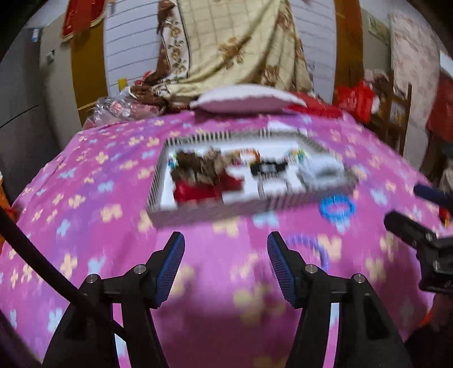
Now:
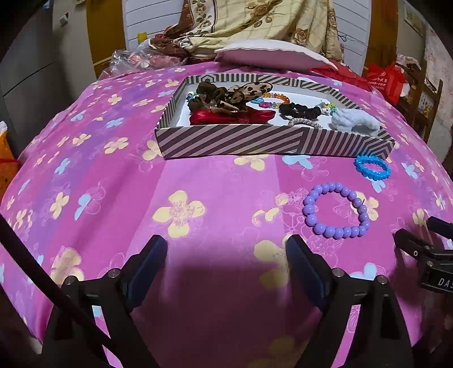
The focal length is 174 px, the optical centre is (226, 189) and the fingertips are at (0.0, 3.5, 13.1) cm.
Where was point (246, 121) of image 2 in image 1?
[220, 190]
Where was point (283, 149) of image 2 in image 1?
[254, 210]
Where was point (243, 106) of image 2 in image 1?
[216, 180]
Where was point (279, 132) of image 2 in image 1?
[248, 204]
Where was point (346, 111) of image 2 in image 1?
[311, 160]
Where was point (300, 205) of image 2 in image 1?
[267, 259]
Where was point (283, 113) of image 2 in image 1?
[254, 172]
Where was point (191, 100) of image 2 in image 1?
[173, 171]
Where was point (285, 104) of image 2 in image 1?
[255, 163]
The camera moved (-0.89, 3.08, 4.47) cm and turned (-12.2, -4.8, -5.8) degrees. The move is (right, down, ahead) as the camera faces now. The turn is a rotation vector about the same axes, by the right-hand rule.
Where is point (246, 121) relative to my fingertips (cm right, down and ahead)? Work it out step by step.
Same point in image 1: (220, 190)
Lens distortion: too large to triangulate
Depth by eye ≈ 19.3 cm
Right of the camera ≈ 2.3 cm
Down from the camera ≈ -8.1 cm
From the fingertips = (right, down, depth) - fingertips = (2.3, -8.1, 19.3) - (0.0, 3.5, 13.1) = (2.3, -11.6, 6.2) cm
Between the fingers? no
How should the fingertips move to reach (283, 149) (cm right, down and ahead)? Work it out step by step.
Same point in image 1: (254, 210)
Lens distortion: too large to triangulate
Depth by eye ≈ 17.6 cm
Right of the camera ≈ 6.1 cm
Down from the camera ≈ -4.3 cm
From the fingertips = (right, down, depth) - fingertips = (6.1, -4.3, 17.6) - (0.0, 3.5, 13.1) = (6.1, -7.8, 4.5) cm
Between the fingers? no
